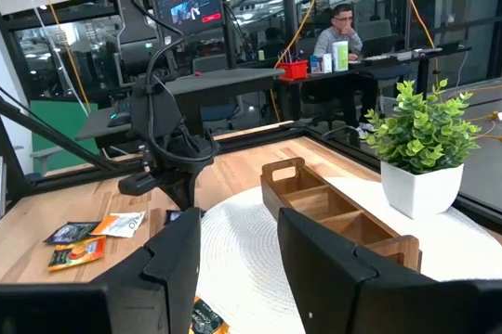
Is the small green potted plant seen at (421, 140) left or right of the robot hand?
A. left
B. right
B
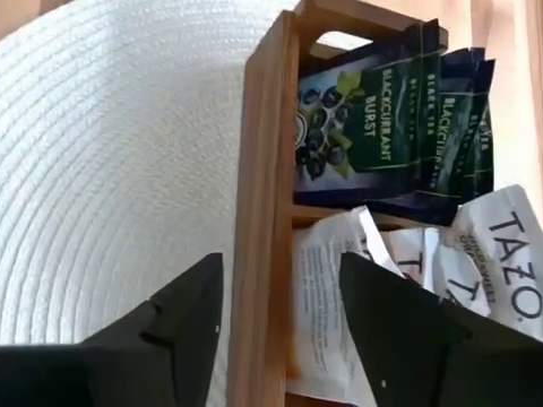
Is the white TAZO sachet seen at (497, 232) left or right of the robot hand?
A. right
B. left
A
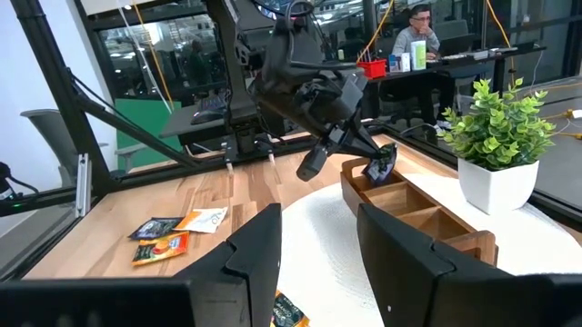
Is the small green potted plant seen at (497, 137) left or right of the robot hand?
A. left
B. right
B
